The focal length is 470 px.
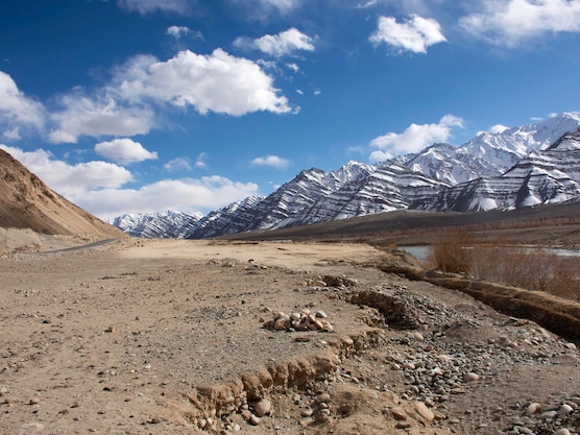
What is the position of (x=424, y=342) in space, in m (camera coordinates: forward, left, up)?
(13.57, -3.90, -3.65)

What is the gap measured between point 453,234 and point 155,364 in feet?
106

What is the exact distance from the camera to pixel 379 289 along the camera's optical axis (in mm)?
19856

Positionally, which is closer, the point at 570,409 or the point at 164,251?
the point at 570,409

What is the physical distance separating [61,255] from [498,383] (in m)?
33.1

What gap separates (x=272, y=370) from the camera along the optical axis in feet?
30.3

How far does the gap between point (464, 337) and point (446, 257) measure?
23.3 metres

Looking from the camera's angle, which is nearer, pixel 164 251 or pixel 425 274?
pixel 425 274

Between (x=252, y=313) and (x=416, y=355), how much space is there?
15.9ft

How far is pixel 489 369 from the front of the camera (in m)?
11.1

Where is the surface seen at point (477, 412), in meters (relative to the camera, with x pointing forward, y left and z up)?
(9.03, -3.63, -3.79)

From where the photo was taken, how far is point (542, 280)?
29216mm

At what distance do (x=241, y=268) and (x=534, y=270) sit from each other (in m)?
19.1

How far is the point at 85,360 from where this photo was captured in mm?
9095

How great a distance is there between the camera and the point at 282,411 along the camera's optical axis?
8.49 metres

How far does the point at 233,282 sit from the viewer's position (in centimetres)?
2153

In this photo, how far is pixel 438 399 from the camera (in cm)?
979

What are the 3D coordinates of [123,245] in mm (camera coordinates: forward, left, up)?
(48031, 16929, -2884)

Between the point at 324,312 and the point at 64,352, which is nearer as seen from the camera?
the point at 64,352

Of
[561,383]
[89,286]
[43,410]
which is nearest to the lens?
[43,410]

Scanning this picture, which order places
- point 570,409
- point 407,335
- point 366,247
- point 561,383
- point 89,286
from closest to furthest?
point 570,409, point 561,383, point 407,335, point 89,286, point 366,247

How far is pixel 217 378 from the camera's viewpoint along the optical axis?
8493 mm

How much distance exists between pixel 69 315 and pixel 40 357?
4.39 m
